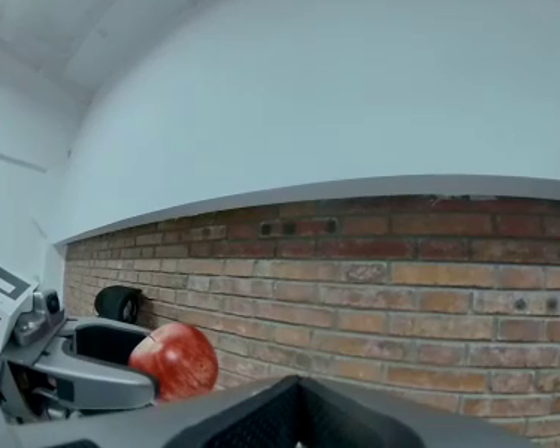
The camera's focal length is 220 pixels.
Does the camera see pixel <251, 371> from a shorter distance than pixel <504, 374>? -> No
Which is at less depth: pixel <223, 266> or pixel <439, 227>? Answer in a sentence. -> It looks like pixel <439, 227> is nearer.
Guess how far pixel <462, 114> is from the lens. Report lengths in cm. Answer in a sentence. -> It's 34.6cm away.
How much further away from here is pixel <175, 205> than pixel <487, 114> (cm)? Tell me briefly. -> Roughly 32.0cm farther from the camera.
